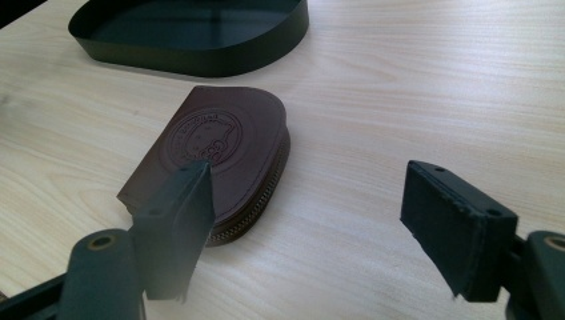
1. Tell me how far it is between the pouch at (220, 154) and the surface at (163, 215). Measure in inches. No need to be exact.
4 inches
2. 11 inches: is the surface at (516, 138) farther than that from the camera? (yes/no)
no
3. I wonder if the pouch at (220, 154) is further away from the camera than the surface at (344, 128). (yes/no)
no
